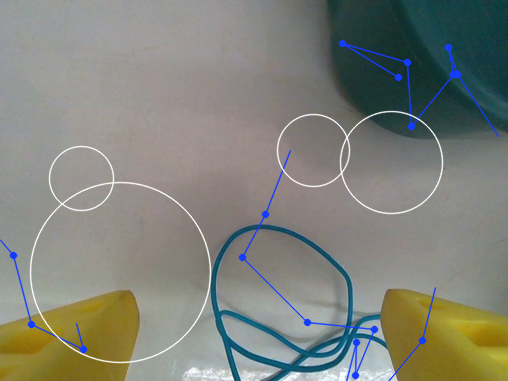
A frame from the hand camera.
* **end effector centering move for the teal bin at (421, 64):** right by 1.5 in, up by 2.6 in
